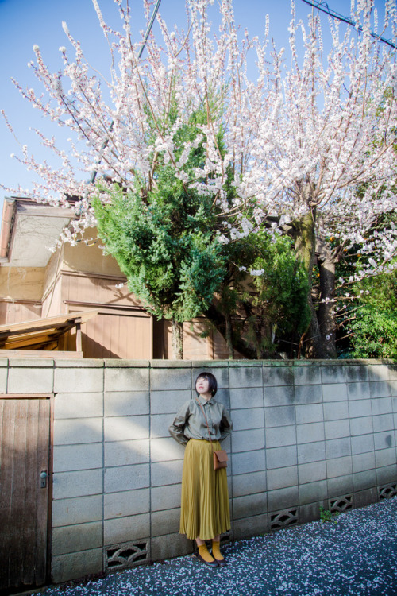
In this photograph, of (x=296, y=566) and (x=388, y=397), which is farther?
(x=388, y=397)

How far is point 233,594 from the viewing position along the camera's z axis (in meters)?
2.98

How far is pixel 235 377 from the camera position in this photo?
414 centimetres

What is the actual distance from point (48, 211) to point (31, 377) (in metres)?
3.31

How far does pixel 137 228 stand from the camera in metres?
4.47

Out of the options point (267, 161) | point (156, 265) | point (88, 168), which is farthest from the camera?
point (267, 161)

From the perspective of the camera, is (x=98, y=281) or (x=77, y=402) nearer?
(x=77, y=402)

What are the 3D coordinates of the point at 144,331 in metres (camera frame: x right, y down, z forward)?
(-0.92, 0.58, 6.52)

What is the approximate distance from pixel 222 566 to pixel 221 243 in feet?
11.8

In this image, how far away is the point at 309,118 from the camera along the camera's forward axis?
6.91 m

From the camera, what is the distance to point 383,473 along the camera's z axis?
518 centimetres

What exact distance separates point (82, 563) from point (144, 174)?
428cm

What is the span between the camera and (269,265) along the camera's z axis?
210 inches

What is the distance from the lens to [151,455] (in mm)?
3572

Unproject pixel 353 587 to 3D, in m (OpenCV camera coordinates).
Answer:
(1.26, 2.35, 3.07)

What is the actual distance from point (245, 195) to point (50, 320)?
3.02m

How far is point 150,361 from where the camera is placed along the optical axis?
3.75m

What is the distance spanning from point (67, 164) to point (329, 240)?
540cm

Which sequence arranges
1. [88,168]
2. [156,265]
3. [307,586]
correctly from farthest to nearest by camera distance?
[88,168] → [156,265] → [307,586]

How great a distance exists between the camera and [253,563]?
345 cm

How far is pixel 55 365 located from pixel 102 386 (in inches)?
17.9

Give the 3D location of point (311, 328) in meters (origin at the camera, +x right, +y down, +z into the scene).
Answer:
(1.96, 0.53, 6.56)
